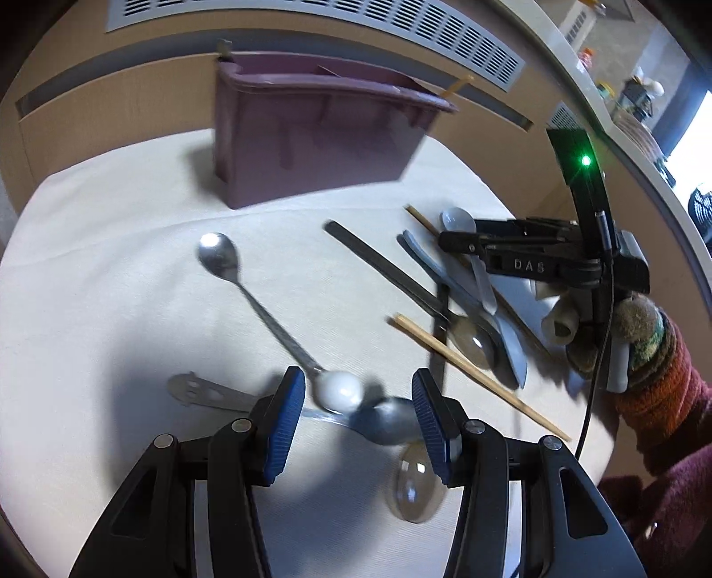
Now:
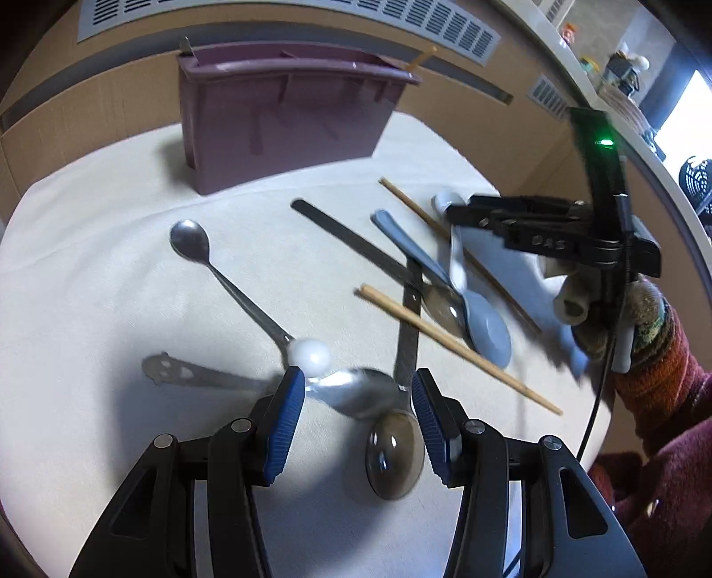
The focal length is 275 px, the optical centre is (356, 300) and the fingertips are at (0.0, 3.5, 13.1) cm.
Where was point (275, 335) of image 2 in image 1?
[305, 364]
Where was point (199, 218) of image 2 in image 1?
[229, 233]
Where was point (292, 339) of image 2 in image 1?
[323, 371]
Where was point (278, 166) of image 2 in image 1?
[311, 184]
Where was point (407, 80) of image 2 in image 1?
[443, 108]
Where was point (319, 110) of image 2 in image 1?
[356, 131]
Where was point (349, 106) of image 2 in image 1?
[383, 129]
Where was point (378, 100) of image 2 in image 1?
[413, 125]
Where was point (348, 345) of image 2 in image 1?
[379, 375]
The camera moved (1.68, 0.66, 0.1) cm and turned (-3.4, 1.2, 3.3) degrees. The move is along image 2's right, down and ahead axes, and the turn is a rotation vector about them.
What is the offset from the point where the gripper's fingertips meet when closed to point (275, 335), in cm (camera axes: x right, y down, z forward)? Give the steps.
In image 1: (305, 364)
Lens distortion: too large to triangulate
Estimated depth ~ 14.4 cm
Right of the camera ~ -4.4 cm
Down from the camera ~ 1.9 cm
From the fingertips = (right, down, depth) - fingertips = (-4.4, 1.9, 14.4) - (0.0, 3.5, 13.1) = (-4.4, -1.6, 1.3) cm
If I closed now, would that point be between the fingertips? no
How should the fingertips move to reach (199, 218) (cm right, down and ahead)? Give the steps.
In image 1: (229, 233)
Lens distortion: too large to triangulate
Estimated depth ~ 16.4 cm
Right of the camera ~ -11.1 cm
Down from the camera ~ -5.8 cm
From the fingertips = (right, down, depth) - fingertips = (-11.1, -5.8, 16.4) - (0.0, 3.5, 13.1) = (-11.1, -9.3, 3.3) cm
If I closed now, would that point be between the fingertips? no
